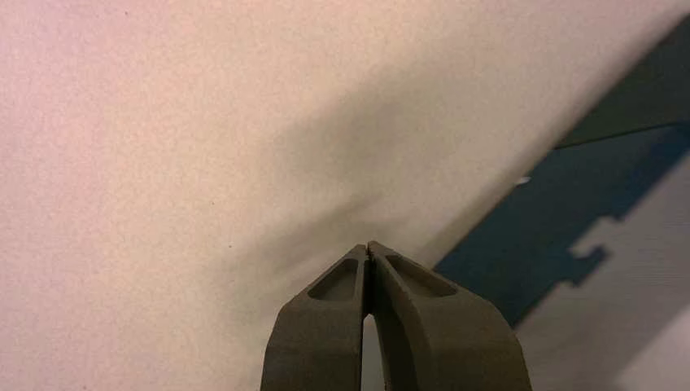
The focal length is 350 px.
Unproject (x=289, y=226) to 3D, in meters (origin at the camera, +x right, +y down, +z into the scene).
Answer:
(-0.032, 0.017, 0.204)

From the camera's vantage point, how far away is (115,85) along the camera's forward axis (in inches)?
8.00

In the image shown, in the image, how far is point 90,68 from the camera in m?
0.203

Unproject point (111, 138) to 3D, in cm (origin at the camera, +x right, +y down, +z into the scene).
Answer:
(-13.6, -3.4, 20.4)

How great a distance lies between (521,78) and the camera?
0.199m

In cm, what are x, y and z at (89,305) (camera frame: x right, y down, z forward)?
(-15.1, 6.5, 20.7)

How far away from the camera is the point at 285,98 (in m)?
0.202

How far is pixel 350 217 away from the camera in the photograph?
0.666 feet

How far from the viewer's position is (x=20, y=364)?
20.9 cm

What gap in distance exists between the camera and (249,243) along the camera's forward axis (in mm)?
204

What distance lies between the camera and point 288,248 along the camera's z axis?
20.4cm

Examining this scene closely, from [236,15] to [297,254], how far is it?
142 mm

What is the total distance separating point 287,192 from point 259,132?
0.038 meters

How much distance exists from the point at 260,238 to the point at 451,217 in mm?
111

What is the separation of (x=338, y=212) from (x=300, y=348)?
13.5 cm

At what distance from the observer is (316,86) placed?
20.1 cm

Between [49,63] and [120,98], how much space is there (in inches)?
1.83

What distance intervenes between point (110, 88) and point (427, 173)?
190 mm
